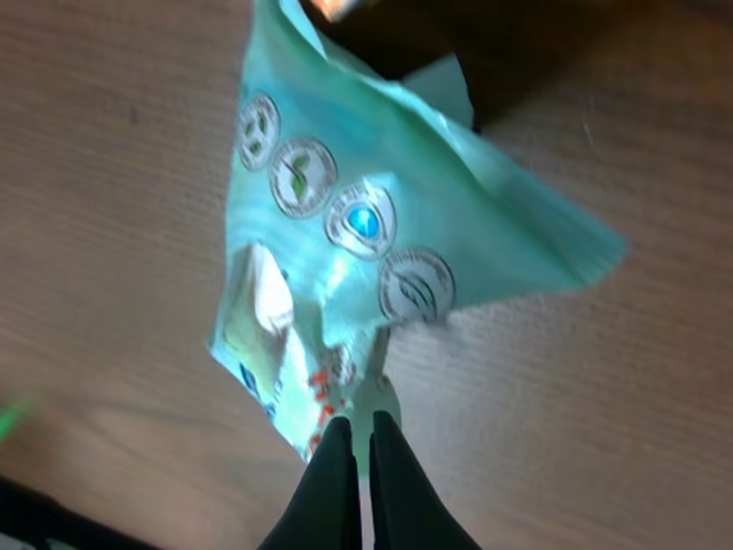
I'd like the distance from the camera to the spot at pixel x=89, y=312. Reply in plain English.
The distance between the lens and the spot at pixel x=89, y=312 is 8.0 inches.
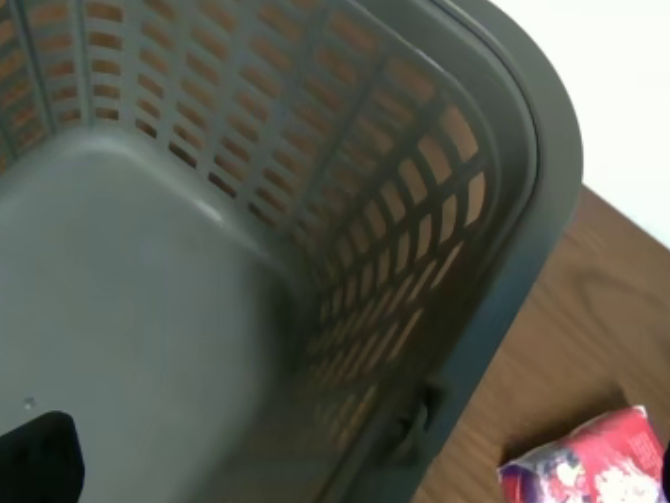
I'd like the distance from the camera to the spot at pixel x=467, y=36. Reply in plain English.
The distance between the lens and the spot at pixel x=467, y=36 is 9.5 inches.
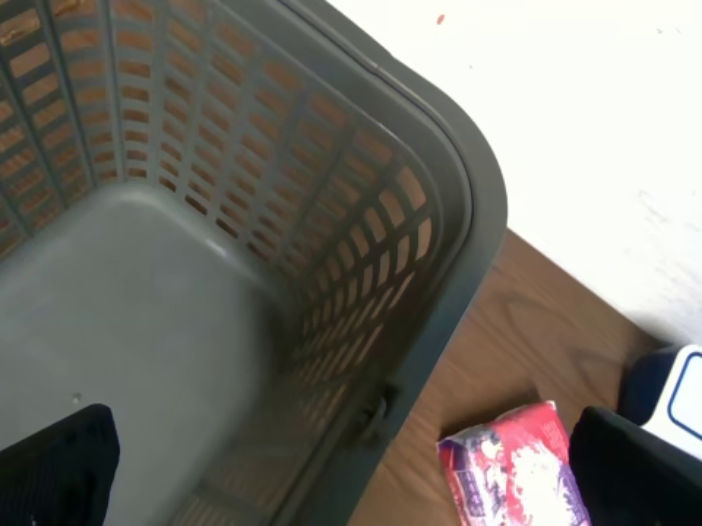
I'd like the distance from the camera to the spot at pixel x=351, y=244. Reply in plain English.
The distance between the lens and the spot at pixel x=351, y=244 is 14.0 inches.
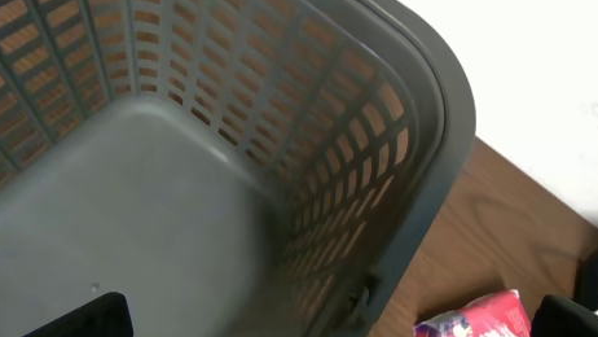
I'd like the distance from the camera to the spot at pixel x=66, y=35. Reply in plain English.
The distance between the lens and the spot at pixel x=66, y=35 is 13.5 inches.
